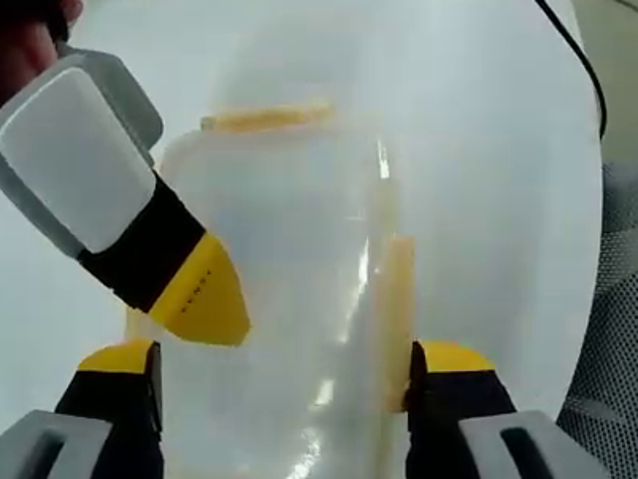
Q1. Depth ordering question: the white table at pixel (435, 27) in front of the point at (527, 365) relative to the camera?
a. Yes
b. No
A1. b.

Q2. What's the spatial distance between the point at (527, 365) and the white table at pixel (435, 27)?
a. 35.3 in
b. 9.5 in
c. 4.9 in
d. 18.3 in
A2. b.

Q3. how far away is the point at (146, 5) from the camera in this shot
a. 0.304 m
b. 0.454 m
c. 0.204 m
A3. a.

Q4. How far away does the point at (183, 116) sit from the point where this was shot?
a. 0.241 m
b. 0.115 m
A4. a.

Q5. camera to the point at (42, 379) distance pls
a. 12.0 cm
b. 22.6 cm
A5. b.

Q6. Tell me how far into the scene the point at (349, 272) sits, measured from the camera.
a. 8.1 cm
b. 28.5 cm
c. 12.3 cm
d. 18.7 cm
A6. d.

